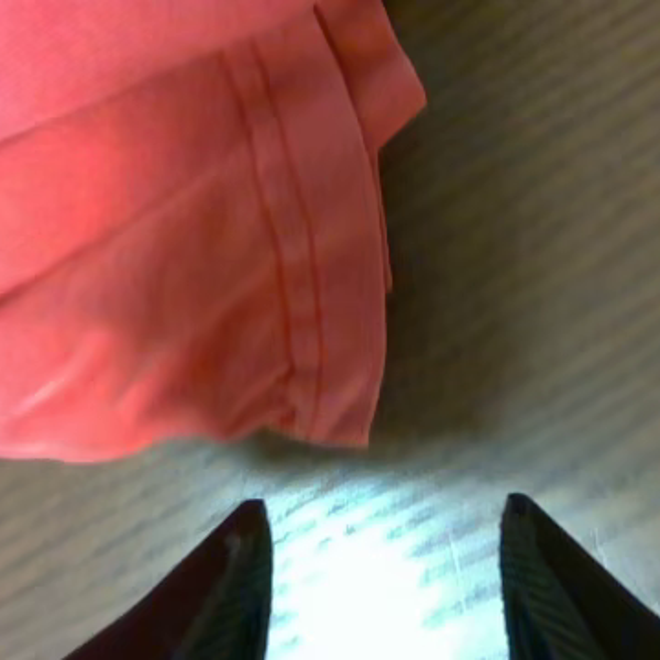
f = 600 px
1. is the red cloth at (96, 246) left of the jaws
Yes
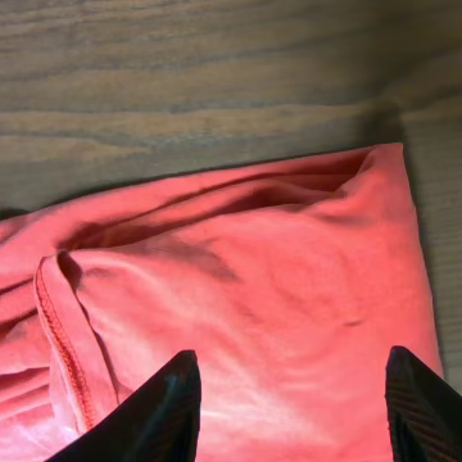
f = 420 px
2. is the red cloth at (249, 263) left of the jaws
Yes
